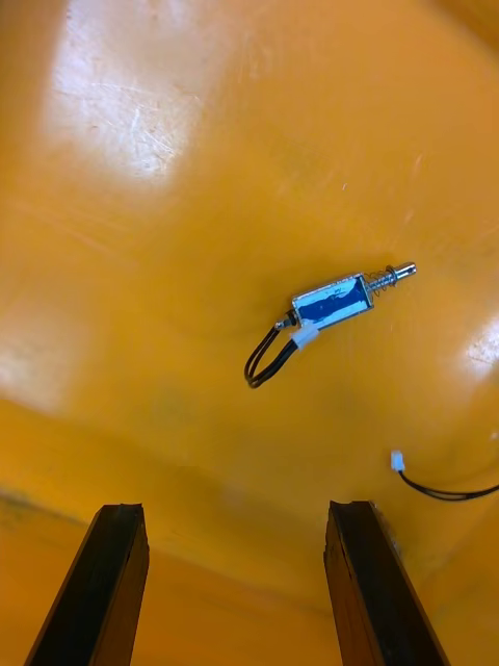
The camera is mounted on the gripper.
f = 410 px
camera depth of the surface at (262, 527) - 21cm
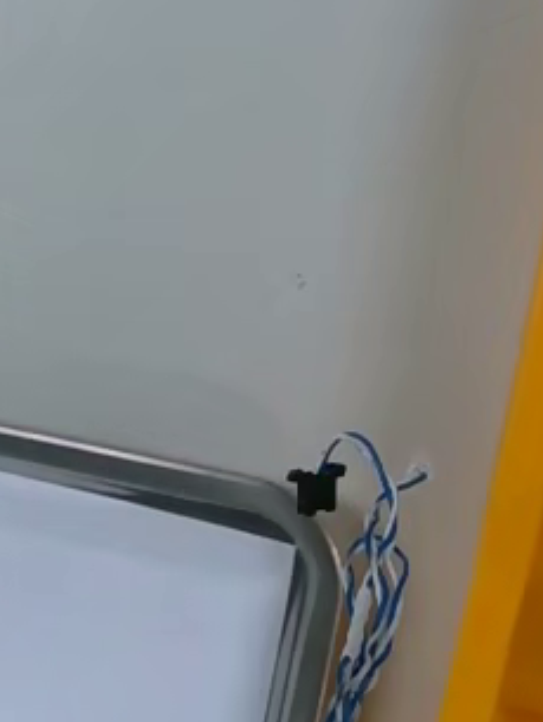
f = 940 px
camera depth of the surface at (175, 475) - 34cm
